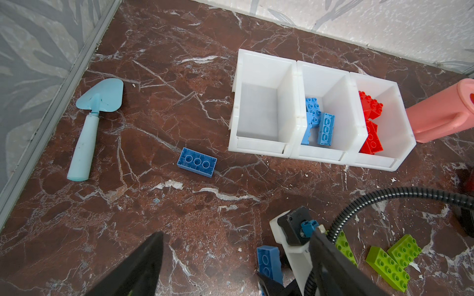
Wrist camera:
> Looking at this photo, which side of the stud-up blue brick seen at (195, 161) holds the light blue trowel seen at (102, 98), right or left?
left
> For an arm entering from the left edge of the camera's view, which of the light blue trowel seen at (102, 98) or the stud-up blue brick seen at (195, 161) is first in line?
the light blue trowel
> Would turning the camera left reduce the error in centring the green lego seen at (379, 260)?
no
